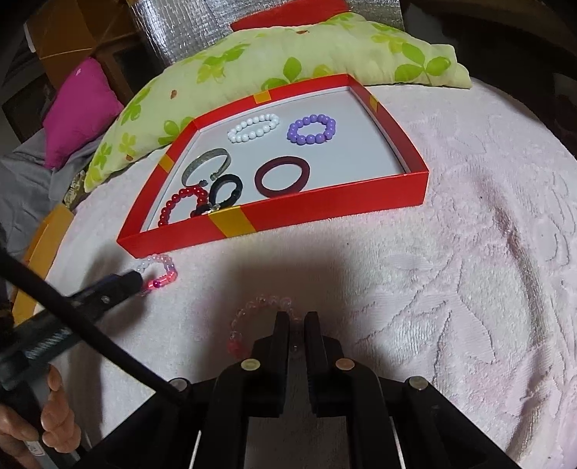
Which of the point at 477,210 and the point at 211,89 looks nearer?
the point at 477,210

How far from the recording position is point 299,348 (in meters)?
0.112

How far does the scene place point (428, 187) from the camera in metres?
0.163

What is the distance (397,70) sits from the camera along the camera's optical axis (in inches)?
11.23

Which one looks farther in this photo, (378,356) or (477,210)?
(477,210)

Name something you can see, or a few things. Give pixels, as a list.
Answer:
- translucent pink bracelet (249, 312)

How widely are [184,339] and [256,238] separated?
3.47 inches

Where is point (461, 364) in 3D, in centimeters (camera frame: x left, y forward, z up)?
(-8.8, 8.3, -6.4)

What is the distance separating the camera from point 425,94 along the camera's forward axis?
0.274 meters

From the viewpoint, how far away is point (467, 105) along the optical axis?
238 mm

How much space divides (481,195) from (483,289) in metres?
0.087

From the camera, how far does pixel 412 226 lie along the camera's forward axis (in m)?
0.143

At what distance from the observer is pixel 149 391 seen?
0.120 meters

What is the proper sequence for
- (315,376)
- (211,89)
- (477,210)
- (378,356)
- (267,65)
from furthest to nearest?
(211,89) > (267,65) > (477,210) > (378,356) > (315,376)

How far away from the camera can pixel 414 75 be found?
0.929ft

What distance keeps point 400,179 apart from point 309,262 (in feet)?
0.257

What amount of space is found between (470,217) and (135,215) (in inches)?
11.97

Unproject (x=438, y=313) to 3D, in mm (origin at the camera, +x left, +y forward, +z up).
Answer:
(-81, 104, -41)
